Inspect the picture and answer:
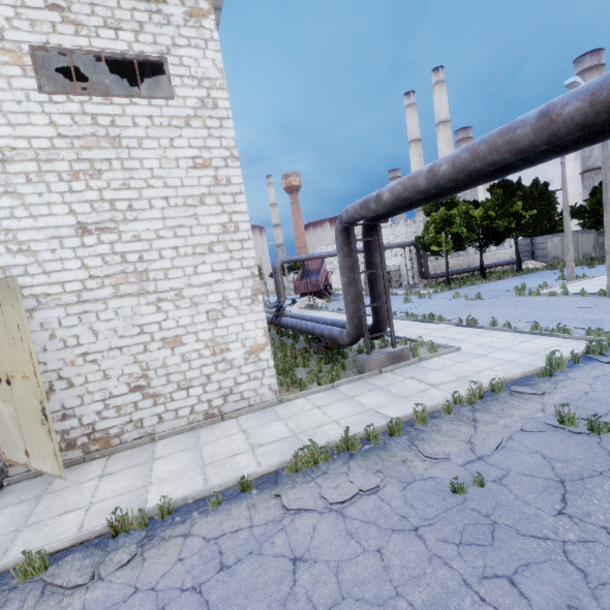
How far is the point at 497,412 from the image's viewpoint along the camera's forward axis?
697 cm

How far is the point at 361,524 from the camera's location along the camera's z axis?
4.50m

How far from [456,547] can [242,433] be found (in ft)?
16.9

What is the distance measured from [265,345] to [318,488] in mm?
4817

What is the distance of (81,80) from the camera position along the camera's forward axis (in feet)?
38.1

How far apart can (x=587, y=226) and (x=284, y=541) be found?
44672mm

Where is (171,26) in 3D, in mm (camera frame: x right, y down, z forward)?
(-3397, -7067, 8525)

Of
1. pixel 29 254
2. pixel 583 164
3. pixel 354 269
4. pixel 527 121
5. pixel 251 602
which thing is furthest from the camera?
pixel 583 164

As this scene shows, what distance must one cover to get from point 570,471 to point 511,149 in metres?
4.99

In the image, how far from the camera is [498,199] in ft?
109

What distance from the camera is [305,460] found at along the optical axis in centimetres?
596

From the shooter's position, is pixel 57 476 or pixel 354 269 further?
pixel 354 269

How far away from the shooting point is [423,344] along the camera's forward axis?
42.0ft

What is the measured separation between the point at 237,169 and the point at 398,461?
8.17 m

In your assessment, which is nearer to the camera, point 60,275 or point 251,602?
point 251,602

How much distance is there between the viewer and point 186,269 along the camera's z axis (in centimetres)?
881

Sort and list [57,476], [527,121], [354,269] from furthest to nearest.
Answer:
[354,269]
[57,476]
[527,121]

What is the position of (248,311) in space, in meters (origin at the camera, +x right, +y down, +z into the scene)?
(-1.60, 0.20, 9.44)

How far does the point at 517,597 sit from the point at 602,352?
862cm

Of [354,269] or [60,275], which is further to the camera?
[354,269]

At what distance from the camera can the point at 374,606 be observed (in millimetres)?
3392

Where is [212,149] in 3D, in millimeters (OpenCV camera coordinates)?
(-2485, -4175, 8970)

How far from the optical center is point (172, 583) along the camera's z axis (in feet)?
13.3
